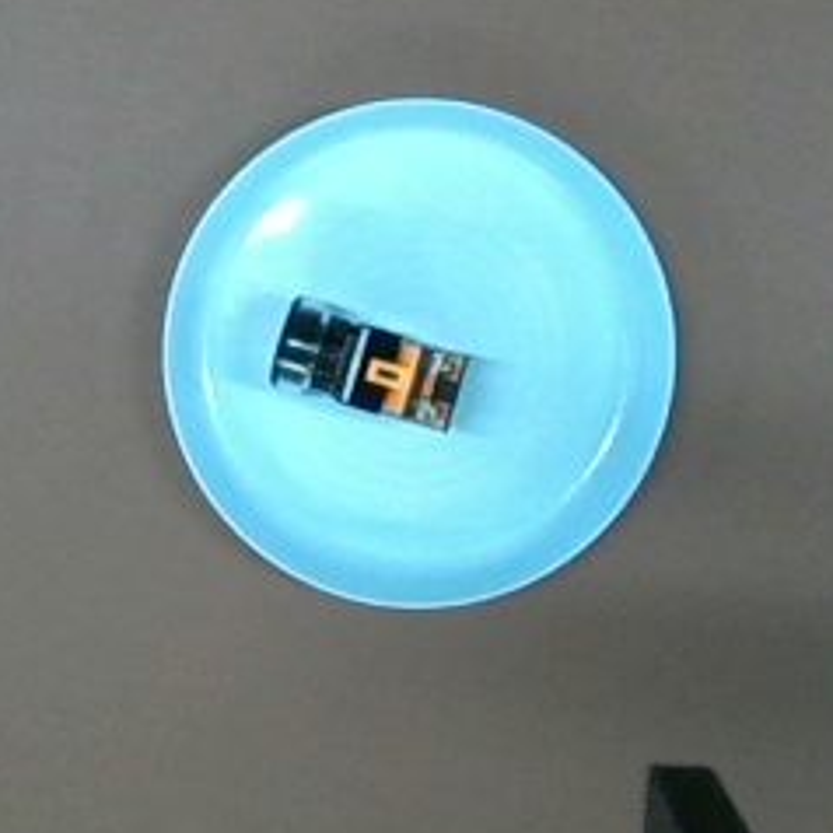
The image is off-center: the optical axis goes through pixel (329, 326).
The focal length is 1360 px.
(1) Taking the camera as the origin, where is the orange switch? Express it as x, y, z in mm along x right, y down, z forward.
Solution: (19, 16, 474)
